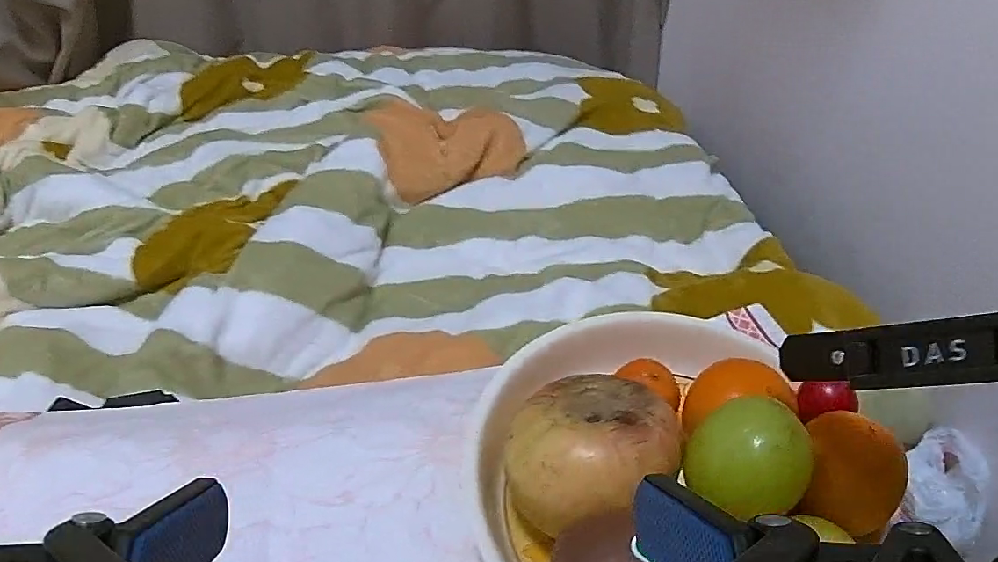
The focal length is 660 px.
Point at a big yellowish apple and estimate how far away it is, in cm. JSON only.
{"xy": [594, 453], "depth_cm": 22.8}
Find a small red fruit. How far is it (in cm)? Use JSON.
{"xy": [827, 397], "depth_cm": 25.5}
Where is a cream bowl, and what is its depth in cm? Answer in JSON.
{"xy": [572, 339], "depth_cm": 31.8}
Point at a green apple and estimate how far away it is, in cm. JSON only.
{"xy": [748, 457], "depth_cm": 21.9}
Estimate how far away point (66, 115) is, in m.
0.91
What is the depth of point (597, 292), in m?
0.59
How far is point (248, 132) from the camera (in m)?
0.90
